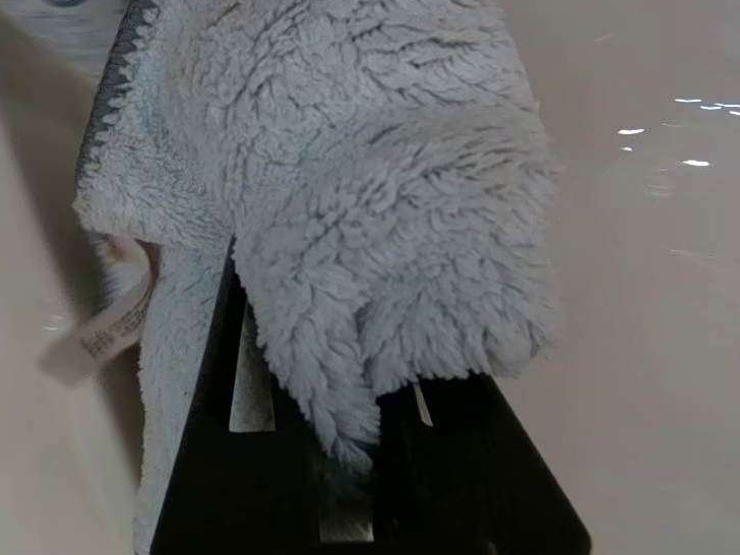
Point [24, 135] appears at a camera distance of 17 cm.
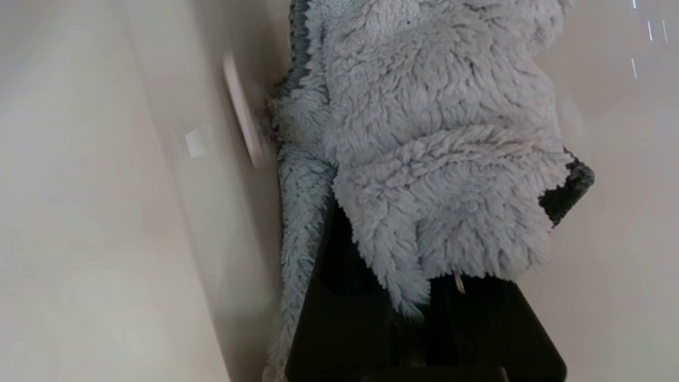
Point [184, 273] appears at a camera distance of 18 cm.
